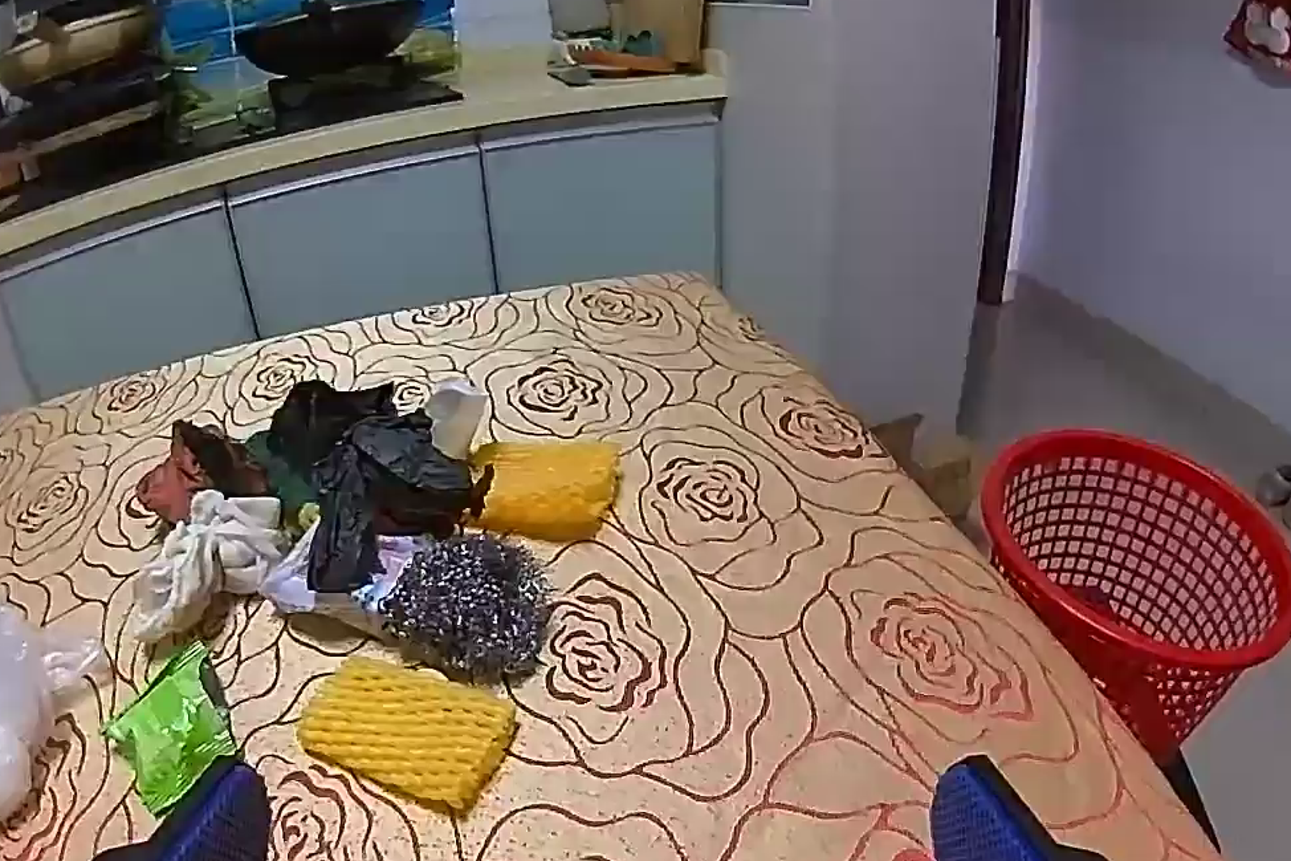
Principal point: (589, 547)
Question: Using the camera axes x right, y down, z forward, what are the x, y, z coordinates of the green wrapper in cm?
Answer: [-16.6, 7.4, 28.6]

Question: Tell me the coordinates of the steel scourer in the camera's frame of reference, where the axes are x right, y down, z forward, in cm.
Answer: [-5.1, 2.6, 31.7]

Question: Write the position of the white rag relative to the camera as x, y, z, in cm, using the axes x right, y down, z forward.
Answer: [-17.7, 0.9, 34.5]

